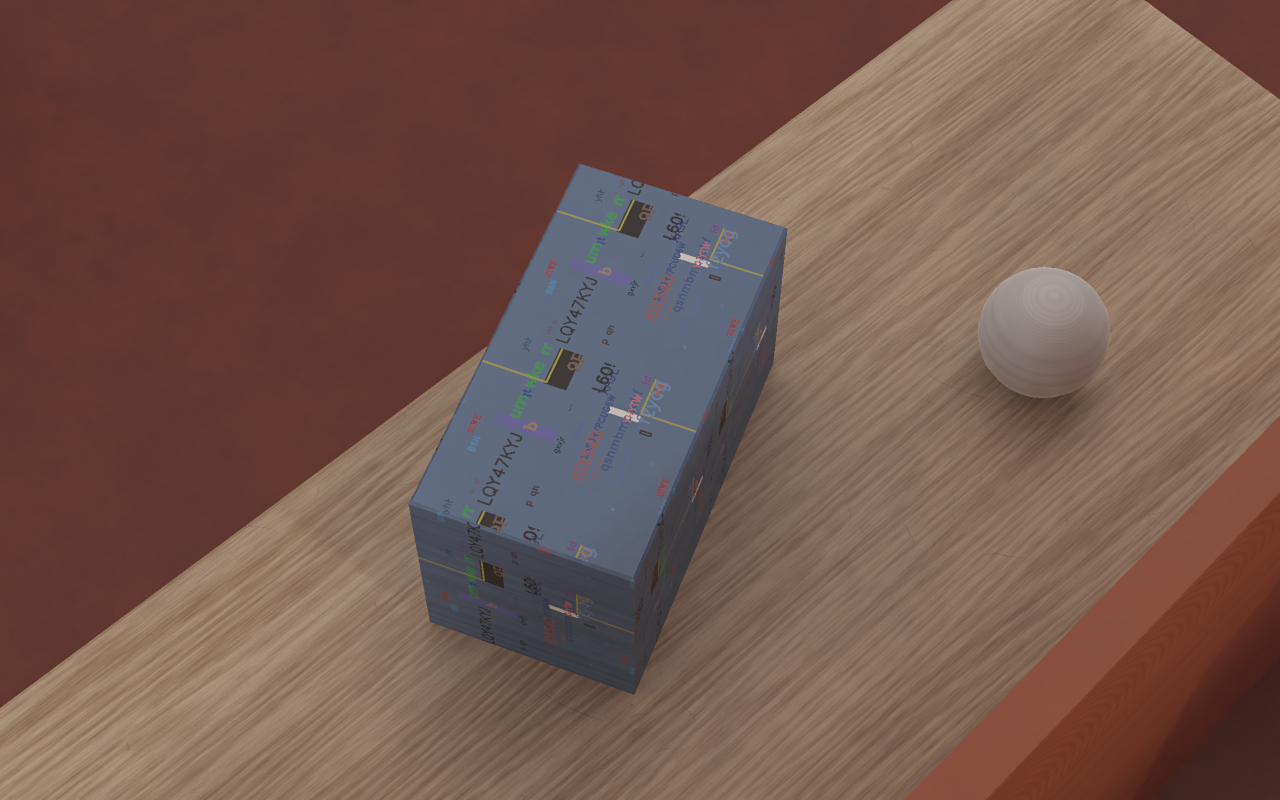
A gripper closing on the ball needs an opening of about 39 mm.
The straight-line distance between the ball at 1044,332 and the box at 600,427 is 146 mm.
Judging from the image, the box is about 139 mm long.
